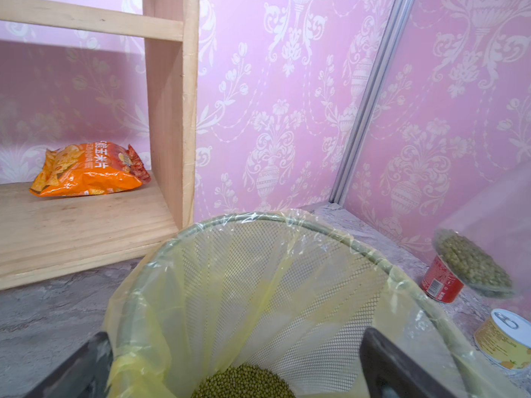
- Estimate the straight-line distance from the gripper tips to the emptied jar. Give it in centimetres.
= 23.9
